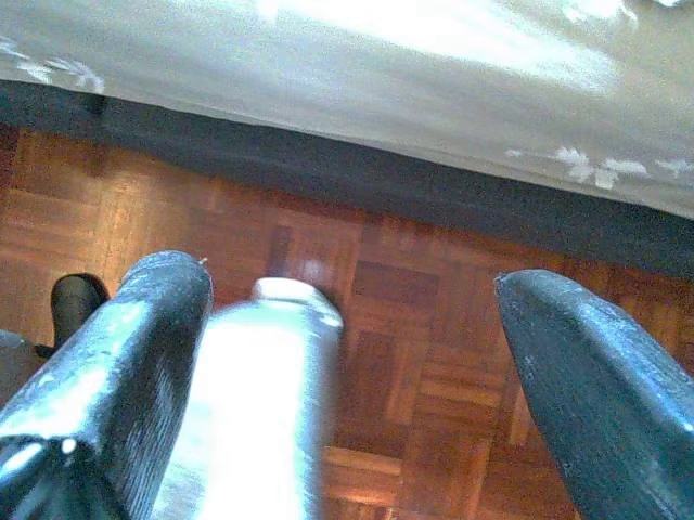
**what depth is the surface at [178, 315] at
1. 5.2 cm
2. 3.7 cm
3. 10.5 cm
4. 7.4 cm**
4

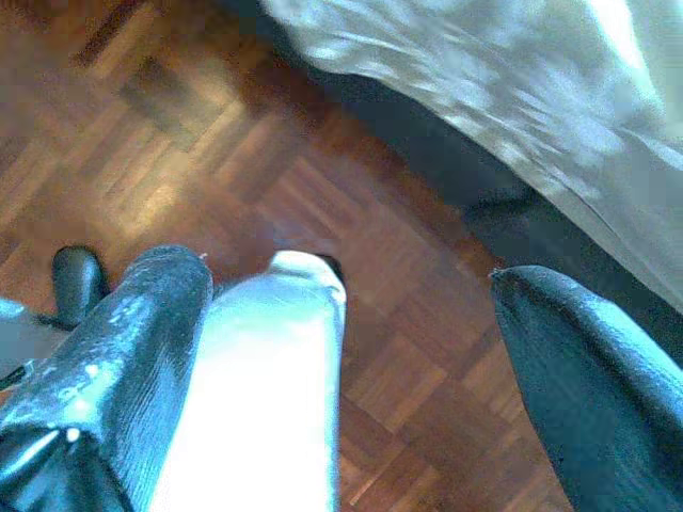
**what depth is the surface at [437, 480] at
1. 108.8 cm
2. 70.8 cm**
2

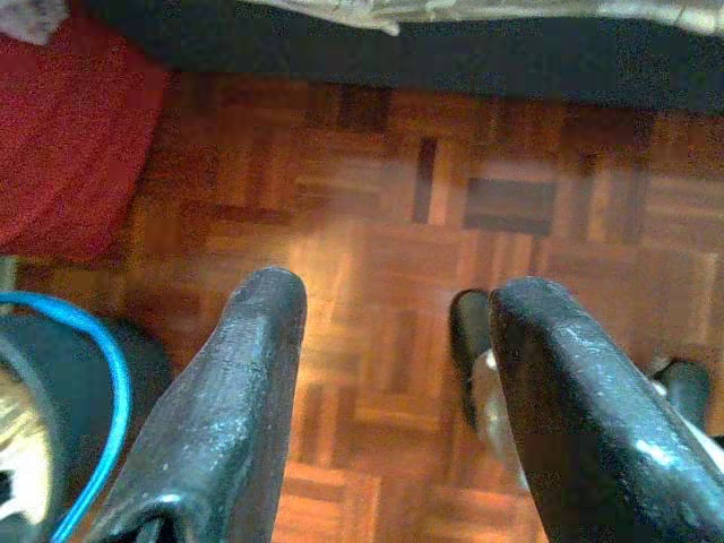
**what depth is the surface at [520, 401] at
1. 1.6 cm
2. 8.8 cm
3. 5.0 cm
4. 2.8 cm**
2

